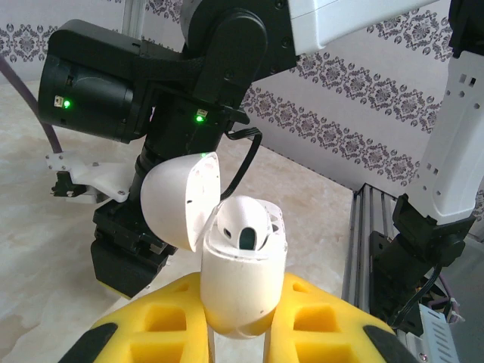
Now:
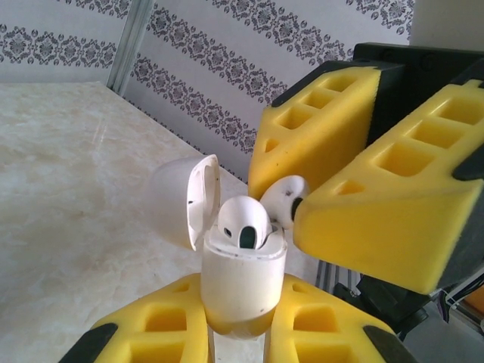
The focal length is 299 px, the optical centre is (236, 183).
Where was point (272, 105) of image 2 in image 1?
moved
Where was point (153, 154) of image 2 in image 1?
hidden
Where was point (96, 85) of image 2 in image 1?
hidden
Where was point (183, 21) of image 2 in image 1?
out of view
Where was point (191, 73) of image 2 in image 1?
hidden
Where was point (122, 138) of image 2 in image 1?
hidden
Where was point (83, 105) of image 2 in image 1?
hidden
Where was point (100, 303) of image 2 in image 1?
hidden
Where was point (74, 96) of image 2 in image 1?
hidden
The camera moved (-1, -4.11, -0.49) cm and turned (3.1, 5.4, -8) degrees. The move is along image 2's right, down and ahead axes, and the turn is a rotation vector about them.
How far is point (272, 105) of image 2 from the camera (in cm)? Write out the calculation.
In image 1: it moved, so can't triangulate
Depth by eye ≈ 11.1 cm
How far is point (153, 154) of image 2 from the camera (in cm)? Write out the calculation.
In image 1: hidden, so can't triangulate
Depth by eye ≈ 63.1 cm
